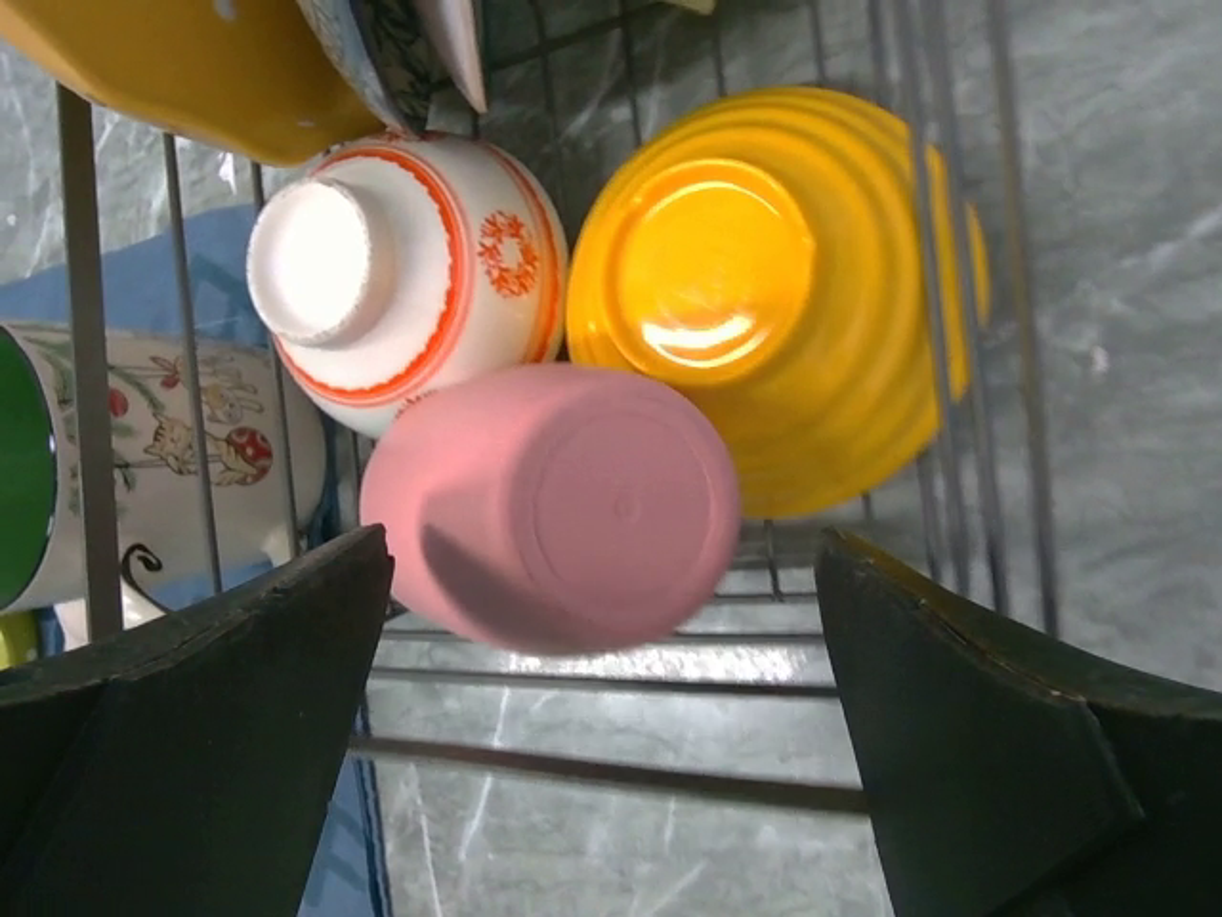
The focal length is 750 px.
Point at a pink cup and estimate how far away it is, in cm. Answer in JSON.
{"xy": [554, 501], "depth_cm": 13.6}
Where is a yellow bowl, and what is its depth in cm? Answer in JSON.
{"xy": [749, 253], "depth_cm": 17.7}
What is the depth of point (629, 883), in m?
0.28
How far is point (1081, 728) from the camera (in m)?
0.06
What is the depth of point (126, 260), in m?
0.38
